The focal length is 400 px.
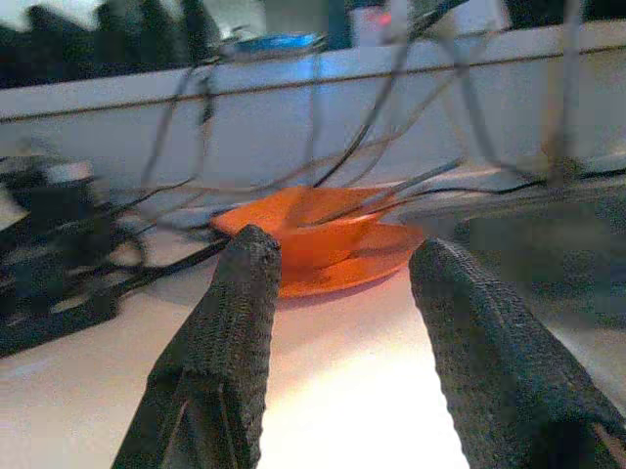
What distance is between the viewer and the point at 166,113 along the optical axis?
1.842 feet

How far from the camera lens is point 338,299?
1.164ft

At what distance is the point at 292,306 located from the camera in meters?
0.352

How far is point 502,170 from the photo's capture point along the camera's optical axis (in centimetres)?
61.9

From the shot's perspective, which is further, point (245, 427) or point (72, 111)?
point (72, 111)

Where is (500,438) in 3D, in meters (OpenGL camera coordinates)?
(0.030, -0.031, -0.063)

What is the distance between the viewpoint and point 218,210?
593 millimetres

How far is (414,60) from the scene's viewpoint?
0.551 meters

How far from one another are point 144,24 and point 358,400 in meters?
0.606

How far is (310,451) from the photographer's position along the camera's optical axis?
20.6 cm

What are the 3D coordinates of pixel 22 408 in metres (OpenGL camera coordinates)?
(-0.195, -0.112, -0.267)

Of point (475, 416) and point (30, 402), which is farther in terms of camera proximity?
point (30, 402)

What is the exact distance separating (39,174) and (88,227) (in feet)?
0.310

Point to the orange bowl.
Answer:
[310,231]

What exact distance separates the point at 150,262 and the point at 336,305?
275 millimetres

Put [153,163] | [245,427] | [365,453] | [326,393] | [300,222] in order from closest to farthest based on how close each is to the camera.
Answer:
[245,427] → [365,453] → [326,393] → [300,222] → [153,163]

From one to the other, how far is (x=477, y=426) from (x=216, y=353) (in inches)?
1.85

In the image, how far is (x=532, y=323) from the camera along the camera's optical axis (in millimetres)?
67
